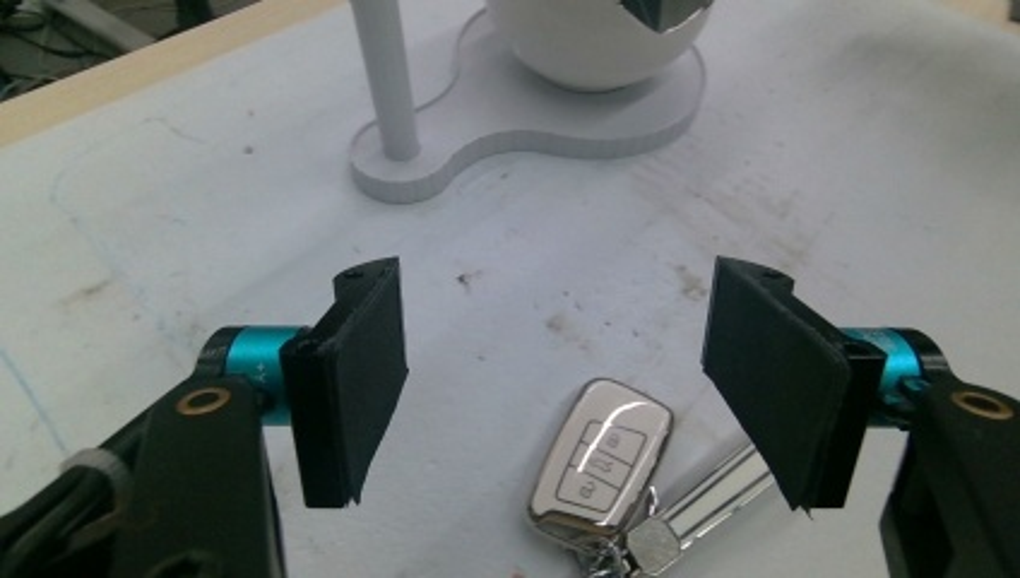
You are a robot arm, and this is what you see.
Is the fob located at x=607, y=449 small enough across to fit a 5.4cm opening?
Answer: yes
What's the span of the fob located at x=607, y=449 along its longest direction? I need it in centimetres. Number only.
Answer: 6.4
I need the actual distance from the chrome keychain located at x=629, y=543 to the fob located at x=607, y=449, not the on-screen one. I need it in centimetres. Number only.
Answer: 3.3
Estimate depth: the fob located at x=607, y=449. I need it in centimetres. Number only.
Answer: 19.8
